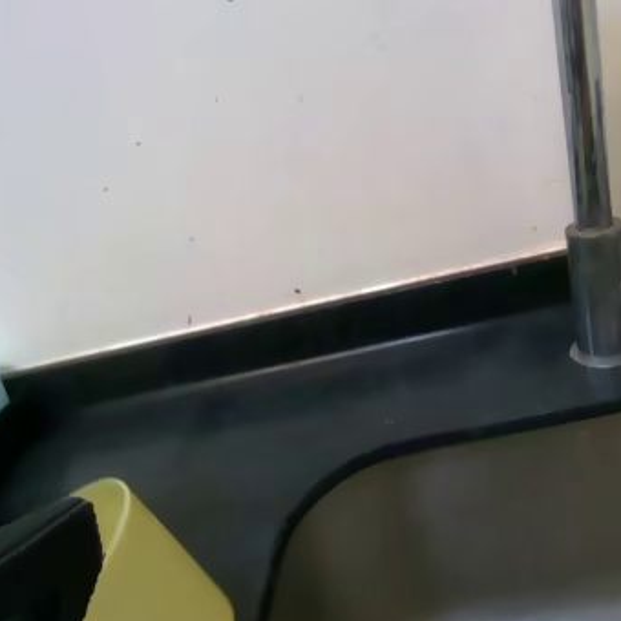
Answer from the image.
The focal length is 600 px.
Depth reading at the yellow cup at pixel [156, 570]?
about 23 centimeters
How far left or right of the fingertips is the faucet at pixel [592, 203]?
right 13 centimeters
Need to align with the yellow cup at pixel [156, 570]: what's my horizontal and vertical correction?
left 9 centimeters; down 11 centimeters
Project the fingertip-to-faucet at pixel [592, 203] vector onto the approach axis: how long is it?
about 32 centimeters
